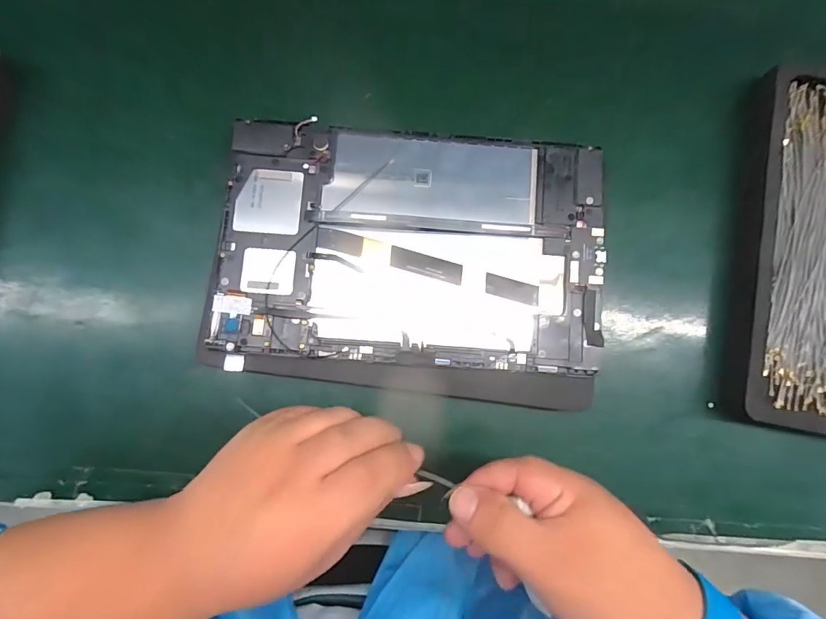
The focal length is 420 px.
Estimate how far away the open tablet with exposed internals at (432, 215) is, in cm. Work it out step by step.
Edge pixels: (221, 232), (607, 259)
Physical size ≈ 24.4 cm
Size in pixels = √((607 − 221)² + (259 − 232)²) = 387 px
Depth = focal length × physical size / size in pixels = 420 × 24.4 / 387 = 26.5 cm
